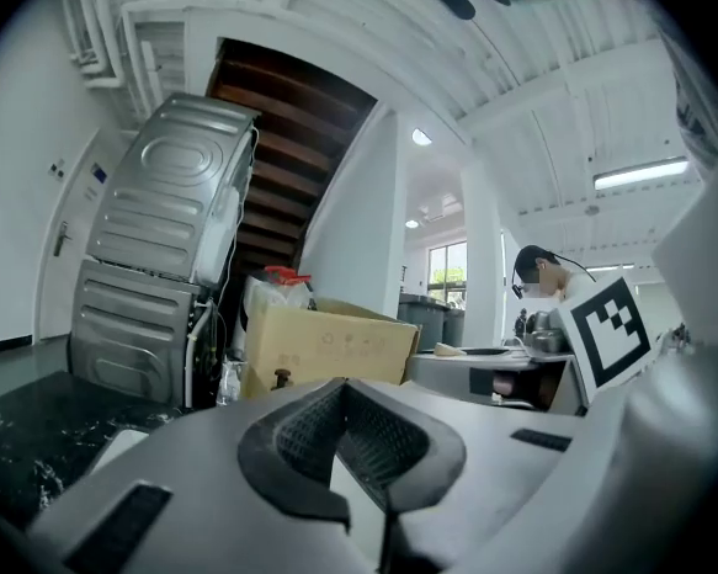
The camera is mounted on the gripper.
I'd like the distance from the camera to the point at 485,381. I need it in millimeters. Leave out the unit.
111
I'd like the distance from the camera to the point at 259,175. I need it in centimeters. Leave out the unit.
138.6
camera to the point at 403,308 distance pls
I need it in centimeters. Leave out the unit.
114.3
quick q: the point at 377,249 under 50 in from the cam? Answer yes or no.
Yes.
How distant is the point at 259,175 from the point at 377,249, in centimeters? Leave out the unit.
131.1
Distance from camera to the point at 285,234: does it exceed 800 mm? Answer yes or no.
Yes.
